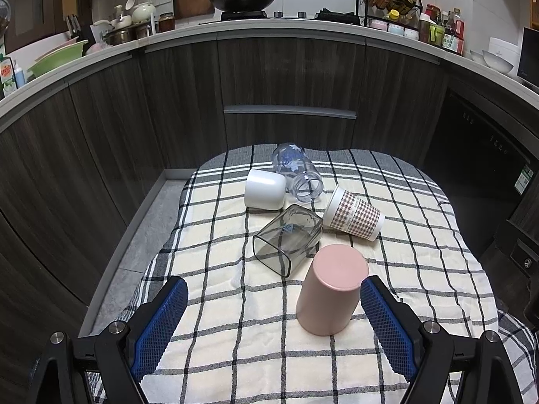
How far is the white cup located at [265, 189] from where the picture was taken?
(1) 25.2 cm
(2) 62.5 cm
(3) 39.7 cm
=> (3)
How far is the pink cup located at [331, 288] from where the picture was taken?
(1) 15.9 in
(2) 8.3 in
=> (2)
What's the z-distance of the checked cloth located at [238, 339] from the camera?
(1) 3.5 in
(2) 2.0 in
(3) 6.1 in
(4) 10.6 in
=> (4)
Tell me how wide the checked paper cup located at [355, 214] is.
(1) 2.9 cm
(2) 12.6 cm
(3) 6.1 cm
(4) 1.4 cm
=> (3)
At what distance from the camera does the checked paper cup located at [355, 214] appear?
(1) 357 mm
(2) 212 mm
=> (1)
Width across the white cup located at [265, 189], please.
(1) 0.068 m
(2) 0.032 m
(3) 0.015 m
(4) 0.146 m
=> (1)
